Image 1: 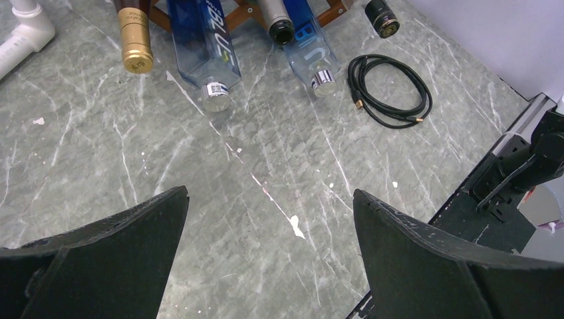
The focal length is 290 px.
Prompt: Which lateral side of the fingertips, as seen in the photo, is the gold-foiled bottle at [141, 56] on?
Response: left

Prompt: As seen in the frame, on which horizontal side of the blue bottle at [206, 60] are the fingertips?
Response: right

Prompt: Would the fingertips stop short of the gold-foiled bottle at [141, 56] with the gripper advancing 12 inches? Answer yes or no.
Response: No.

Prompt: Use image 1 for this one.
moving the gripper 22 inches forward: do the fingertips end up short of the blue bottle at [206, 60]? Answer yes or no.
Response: No.

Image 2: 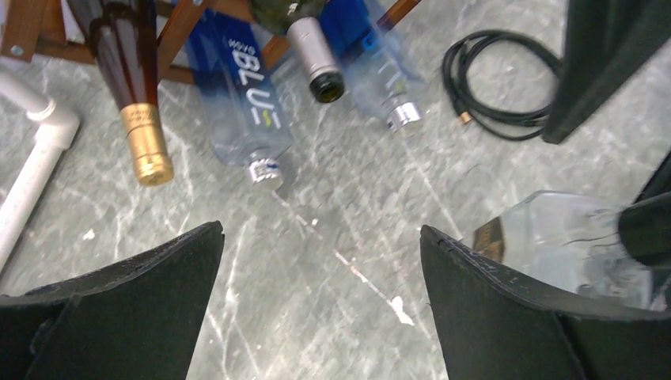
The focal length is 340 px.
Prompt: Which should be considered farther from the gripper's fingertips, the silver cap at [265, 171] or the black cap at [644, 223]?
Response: silver cap

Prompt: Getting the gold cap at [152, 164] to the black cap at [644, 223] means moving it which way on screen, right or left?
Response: right

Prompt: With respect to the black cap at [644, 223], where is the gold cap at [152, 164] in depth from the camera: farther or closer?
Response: farther

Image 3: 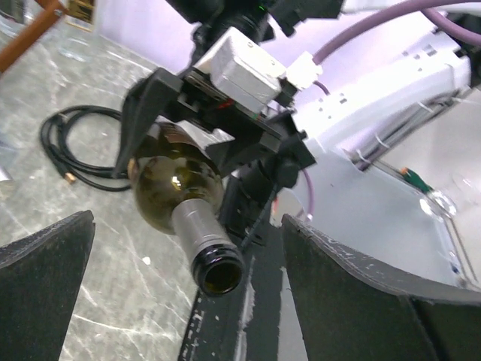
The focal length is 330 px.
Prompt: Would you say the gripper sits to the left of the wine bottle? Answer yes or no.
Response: No.

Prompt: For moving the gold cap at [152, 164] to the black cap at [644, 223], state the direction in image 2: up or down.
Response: down

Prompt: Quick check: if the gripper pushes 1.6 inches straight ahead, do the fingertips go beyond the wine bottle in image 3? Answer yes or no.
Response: No.

